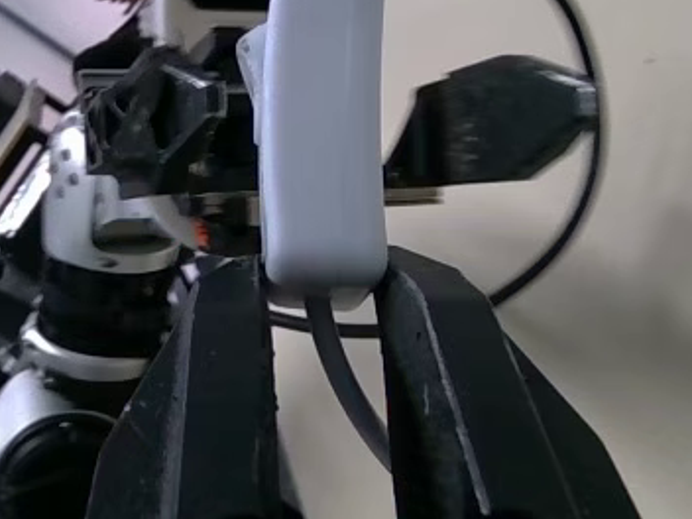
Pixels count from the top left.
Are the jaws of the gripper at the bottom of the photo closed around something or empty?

The jaws are closed around the lower end of a smooth, rounded object.

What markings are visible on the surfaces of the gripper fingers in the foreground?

Pale scuffs and scratches along the edges

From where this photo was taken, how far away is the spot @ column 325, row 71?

Roughly 93 millimetres.

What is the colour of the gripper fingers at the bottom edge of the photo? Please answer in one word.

Black

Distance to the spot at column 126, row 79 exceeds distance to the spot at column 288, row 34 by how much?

110 millimetres.

